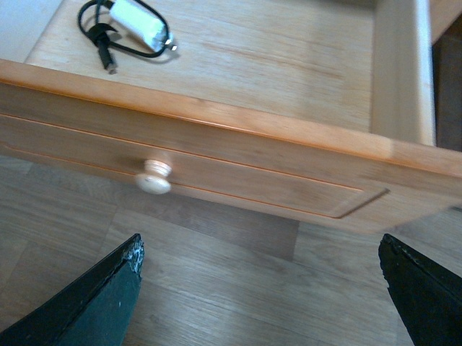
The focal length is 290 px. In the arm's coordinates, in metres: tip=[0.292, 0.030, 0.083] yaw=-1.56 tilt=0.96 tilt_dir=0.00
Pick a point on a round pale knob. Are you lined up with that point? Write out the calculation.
Round pale knob: pixel (155, 176)
Where the gripper would land if it went straight down: (230, 294)
Gap right in the image ≈ -0.058 m
Gap up in the image ≈ 0.060 m
Image right, in the arm's axes = (cos(yaw), sin(yaw)) = (cos(-1.56), sin(-1.56)) = (0.011, -1.000)
Image up, in the arm's axes = (-sin(yaw), cos(yaw)) = (1.000, 0.011)
Move = gap right × image right + gap up × image up = -0.058 × (0.011, -1.000) + 0.060 × (1.000, 0.011) = (0.059, 0.059) m
Target = tip + move = (0.292, 0.030) + (0.059, 0.059) = (0.351, 0.089) m
Length of the move = √(0.059² + 0.059²) = 0.083 m
Lined up (within 0.02 m)? 0.083 ≥ 0.02, so no
